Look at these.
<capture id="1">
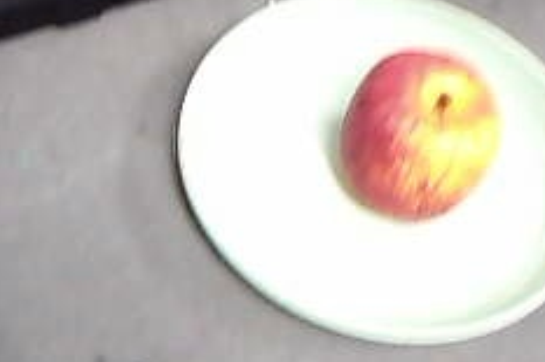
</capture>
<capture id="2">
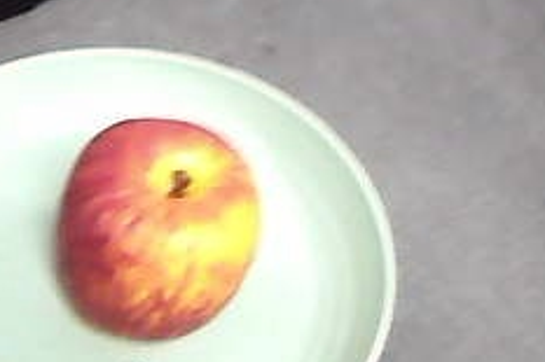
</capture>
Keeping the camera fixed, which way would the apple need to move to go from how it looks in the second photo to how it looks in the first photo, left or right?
right
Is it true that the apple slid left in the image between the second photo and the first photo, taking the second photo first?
no
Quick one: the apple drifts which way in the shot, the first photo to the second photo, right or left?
left
